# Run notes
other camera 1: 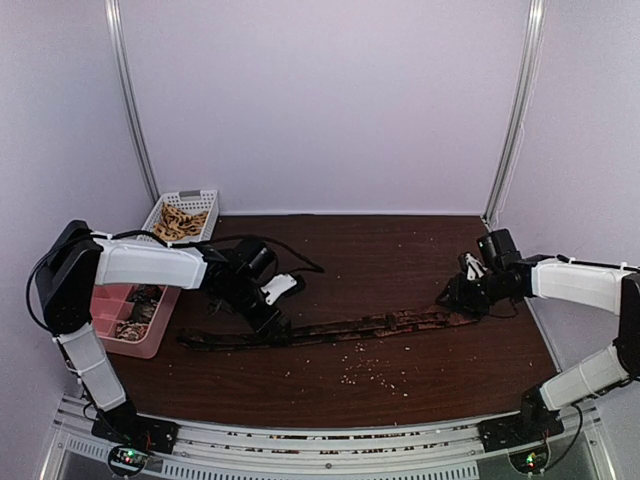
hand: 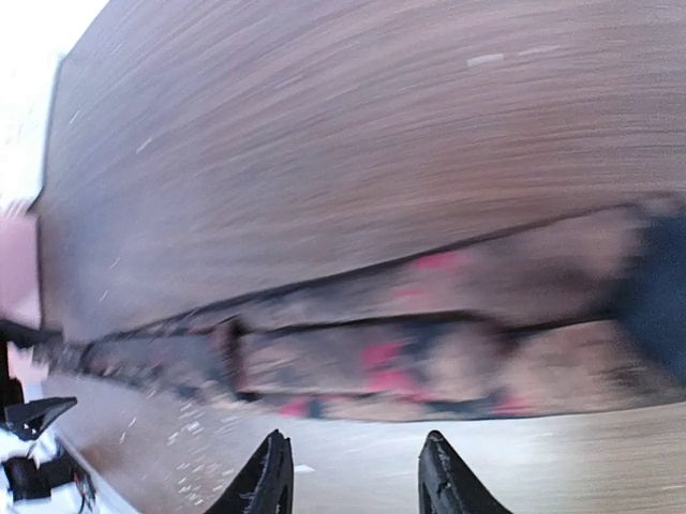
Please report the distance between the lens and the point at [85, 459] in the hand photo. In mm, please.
426 millimetres, roughly.
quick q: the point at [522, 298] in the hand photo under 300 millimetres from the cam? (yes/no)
Yes.
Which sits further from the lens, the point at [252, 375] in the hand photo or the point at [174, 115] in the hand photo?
The point at [174, 115] in the hand photo, it's more distant.
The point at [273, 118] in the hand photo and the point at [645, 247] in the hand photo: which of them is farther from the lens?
I think the point at [273, 118] in the hand photo.
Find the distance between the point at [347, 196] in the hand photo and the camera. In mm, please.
It's 168 millimetres away.
